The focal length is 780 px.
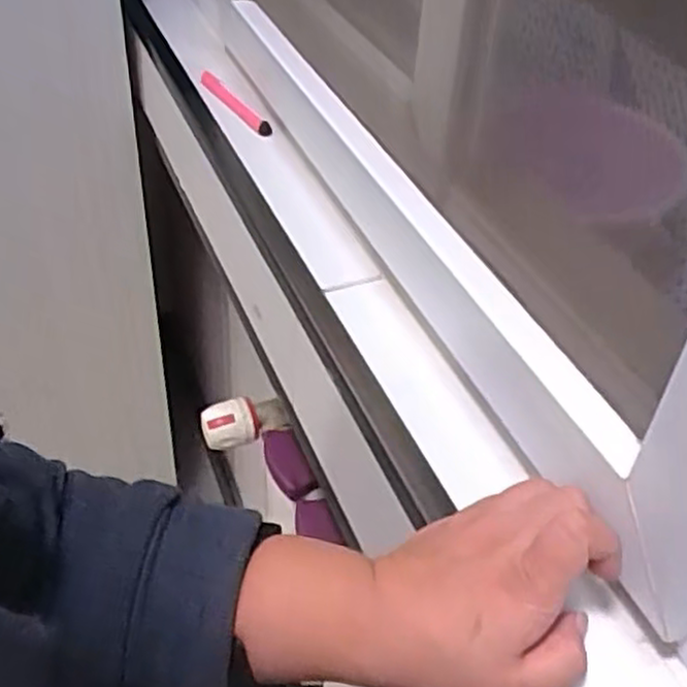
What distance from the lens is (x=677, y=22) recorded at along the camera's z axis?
80.2 cm

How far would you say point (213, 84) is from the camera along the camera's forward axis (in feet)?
2.340

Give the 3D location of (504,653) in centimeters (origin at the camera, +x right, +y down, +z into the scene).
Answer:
(6.4, 12.3, 31.0)

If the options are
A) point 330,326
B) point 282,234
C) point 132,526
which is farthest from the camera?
point 282,234

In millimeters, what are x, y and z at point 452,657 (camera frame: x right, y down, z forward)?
(44, 126, 313)

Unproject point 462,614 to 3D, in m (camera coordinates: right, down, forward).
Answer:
(0.049, 0.110, 0.318)

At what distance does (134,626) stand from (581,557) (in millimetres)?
188

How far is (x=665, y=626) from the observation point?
32.3cm

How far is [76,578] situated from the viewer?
0.337 m

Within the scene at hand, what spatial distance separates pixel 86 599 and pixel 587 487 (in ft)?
0.732

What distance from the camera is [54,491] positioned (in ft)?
1.149

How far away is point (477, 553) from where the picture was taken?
12.93 inches

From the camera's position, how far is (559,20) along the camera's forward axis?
2.647 feet

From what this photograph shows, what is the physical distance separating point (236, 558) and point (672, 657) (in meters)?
0.193

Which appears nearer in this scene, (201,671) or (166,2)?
(201,671)

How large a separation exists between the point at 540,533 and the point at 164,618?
0.162 meters

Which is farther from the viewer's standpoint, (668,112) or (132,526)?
(668,112)

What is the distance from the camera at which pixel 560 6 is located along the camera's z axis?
79.0cm

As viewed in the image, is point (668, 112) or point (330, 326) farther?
point (668, 112)

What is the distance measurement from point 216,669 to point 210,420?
0.392m

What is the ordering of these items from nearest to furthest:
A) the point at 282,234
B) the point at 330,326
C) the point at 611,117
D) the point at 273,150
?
the point at 330,326, the point at 282,234, the point at 273,150, the point at 611,117

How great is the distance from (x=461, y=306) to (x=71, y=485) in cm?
22.0

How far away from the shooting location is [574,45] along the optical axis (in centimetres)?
83.6
